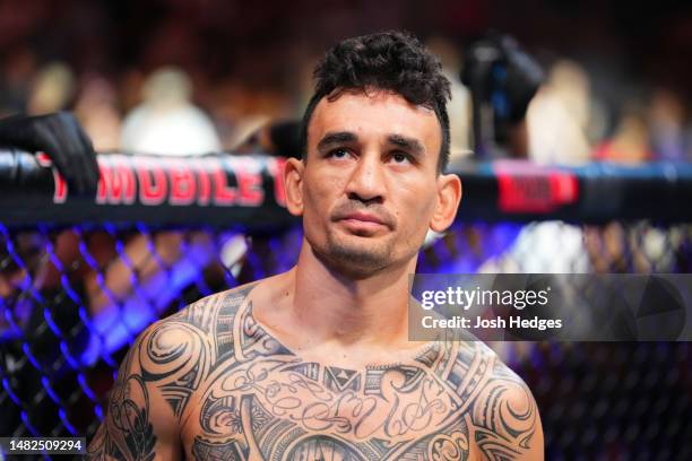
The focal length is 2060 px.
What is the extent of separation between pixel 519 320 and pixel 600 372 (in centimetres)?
113

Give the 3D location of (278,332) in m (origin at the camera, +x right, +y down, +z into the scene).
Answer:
(-0.11, 0.17, 3.40)

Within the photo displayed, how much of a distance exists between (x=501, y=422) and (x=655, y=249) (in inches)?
89.9

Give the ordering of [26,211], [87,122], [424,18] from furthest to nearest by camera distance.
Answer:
1. [424,18]
2. [87,122]
3. [26,211]

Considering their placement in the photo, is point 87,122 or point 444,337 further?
point 87,122

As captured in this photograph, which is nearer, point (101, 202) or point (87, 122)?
point (101, 202)

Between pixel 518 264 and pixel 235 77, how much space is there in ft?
20.0

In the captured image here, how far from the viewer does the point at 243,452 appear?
10.4ft

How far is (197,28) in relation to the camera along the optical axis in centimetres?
1069

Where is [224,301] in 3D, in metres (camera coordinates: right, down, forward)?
(-0.20, 0.12, 3.45)

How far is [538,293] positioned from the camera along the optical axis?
3.95 m

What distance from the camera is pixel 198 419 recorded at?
3.20 m

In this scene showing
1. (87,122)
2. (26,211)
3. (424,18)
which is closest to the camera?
(26,211)

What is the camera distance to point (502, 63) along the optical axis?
450 centimetres

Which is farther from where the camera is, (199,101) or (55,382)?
(199,101)

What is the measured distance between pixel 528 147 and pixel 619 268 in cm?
41

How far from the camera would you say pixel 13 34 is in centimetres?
934

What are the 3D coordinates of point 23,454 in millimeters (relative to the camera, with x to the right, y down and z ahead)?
(-564, 392, 3604)

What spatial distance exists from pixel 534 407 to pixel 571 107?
8193 millimetres

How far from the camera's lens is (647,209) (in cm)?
446

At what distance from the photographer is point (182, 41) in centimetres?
1046

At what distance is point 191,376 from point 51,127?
45cm

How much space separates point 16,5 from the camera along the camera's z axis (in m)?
9.47
